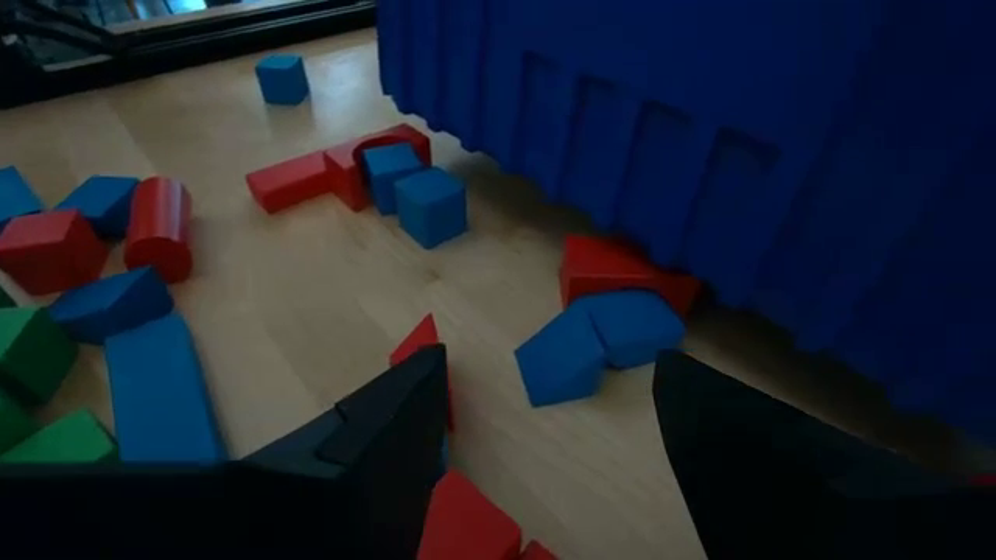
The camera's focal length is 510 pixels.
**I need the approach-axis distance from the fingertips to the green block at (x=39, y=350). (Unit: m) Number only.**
0.085

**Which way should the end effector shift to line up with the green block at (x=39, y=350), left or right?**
left

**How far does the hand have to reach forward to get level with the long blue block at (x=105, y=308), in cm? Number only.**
10.3

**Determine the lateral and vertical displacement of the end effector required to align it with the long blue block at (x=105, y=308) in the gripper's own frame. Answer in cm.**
18.3 to the left, 3.1 down

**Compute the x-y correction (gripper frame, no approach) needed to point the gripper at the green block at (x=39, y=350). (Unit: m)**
0.199 to the left, 0.042 down

